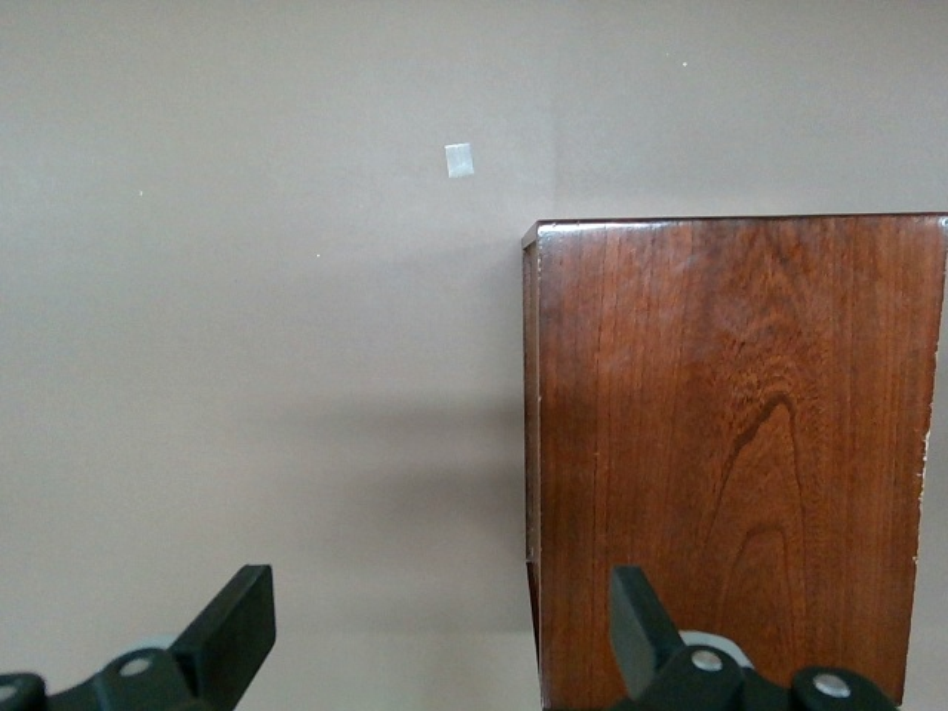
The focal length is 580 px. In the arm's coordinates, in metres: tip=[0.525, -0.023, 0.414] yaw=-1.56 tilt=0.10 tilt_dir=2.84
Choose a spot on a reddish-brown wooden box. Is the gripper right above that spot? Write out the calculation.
Reddish-brown wooden box: at (741, 445)
Where the gripper would land: (480, 349)
Error right in the picture ≈ 0.176 m
Error up in the picture ≈ -0.033 m
Picture right, in the arm's axes = (cos(yaw), sin(yaw)) = (cos(-1.56), sin(-1.56)) = (0.011, -1.000)
Picture up, in the arm's axes = (-sin(yaw), cos(yaw)) = (1.000, 0.011)
Move = error right × picture right + error up × picture up = 0.176 × (0.011, -1.000) + (-0.033) × (1.000, 0.011) = (-0.031, -0.176) m
New position = tip + move = (0.525, -0.023) + (-0.031, -0.176) = (0.494, -0.199) m
Length of the move = √((-0.031)² + (-0.176)²) = 0.179 m
Lined up (within 0.02 m)? 0.179 ≥ 0.02, so no
